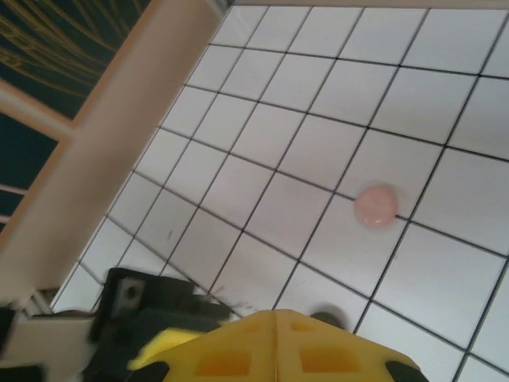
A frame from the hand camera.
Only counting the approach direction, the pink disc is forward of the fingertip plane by 28 cm.
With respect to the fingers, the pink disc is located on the right.
